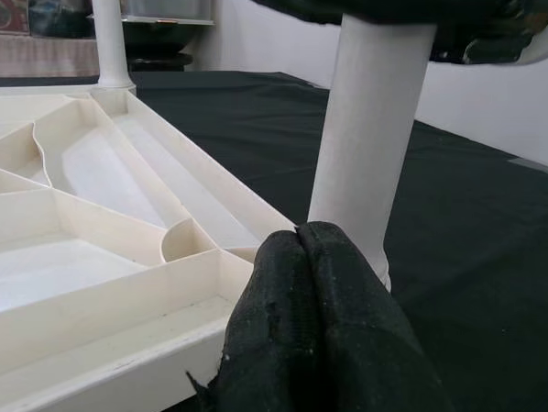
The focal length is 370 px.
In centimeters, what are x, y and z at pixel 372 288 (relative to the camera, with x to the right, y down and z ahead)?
(1.8, 1.5, 6.7)

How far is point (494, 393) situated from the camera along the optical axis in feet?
0.579

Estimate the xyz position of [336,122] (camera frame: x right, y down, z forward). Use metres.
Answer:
(0.028, -0.036, 0.163)

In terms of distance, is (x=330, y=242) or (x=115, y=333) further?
(x=115, y=333)

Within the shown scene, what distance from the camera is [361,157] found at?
0.162 m

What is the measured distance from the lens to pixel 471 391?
17.6 cm

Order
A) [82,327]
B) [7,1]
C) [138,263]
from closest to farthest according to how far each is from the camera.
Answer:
[82,327] → [138,263] → [7,1]

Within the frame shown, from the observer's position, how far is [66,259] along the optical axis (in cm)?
22.4

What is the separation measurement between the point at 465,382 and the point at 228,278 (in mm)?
126

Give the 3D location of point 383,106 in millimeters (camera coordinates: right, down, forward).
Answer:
(45, -40, 151)

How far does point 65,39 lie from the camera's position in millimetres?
1163

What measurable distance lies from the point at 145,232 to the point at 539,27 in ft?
0.665

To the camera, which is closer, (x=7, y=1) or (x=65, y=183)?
(x=65, y=183)

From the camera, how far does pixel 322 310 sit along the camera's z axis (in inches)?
2.55

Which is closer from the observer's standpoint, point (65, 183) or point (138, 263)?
point (138, 263)

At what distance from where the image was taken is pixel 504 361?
19.4cm

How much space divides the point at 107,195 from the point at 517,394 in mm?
278

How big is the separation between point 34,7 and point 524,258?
1363 mm

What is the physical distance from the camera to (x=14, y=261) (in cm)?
22.1

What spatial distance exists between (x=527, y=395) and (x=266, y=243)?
0.570 ft

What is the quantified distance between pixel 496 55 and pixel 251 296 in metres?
0.129

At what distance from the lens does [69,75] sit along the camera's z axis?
4.007 ft

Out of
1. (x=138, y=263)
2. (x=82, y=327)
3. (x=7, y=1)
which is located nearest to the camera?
(x=82, y=327)
